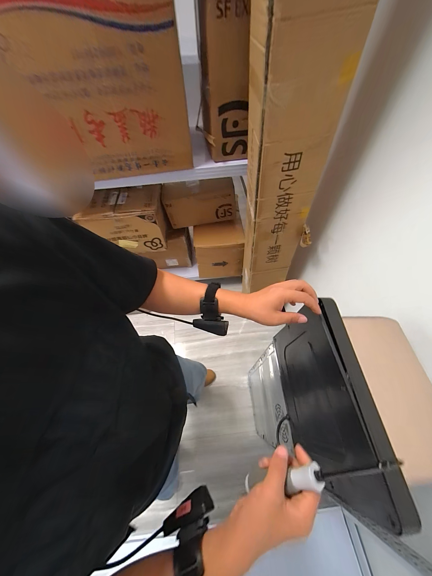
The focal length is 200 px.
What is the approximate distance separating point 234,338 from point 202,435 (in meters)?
0.586

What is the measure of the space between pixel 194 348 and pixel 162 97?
125.0 centimetres

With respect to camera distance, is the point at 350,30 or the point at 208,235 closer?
the point at 350,30

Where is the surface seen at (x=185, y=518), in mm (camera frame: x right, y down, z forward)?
(-42, 319, 280)

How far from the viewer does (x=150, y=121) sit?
26.72 inches

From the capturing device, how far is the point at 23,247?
0.580ft

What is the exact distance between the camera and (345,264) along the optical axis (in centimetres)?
86.6

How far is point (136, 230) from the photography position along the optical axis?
3.498ft

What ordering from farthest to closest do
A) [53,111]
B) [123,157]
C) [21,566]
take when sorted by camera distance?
1. [123,157]
2. [53,111]
3. [21,566]

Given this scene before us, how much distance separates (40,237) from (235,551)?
15.48 inches

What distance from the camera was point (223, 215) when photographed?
1215 millimetres

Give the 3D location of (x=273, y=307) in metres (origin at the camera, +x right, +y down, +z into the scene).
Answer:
(0.100, 0.034, 0.351)

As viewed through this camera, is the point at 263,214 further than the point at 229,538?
Yes

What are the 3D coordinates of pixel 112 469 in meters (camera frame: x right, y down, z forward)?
(-0.123, 0.216, 0.241)

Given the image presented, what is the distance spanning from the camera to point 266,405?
45.25 inches

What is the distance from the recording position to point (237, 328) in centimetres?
144.4

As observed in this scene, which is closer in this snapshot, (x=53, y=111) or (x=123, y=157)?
(x=53, y=111)

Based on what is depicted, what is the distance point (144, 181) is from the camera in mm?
826

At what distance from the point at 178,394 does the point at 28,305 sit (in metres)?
0.313

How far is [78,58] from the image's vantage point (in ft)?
1.726

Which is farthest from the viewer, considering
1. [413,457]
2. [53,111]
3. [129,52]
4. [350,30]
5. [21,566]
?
[53,111]

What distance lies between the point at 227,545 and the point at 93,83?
1003 millimetres

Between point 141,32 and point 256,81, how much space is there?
1.015 ft
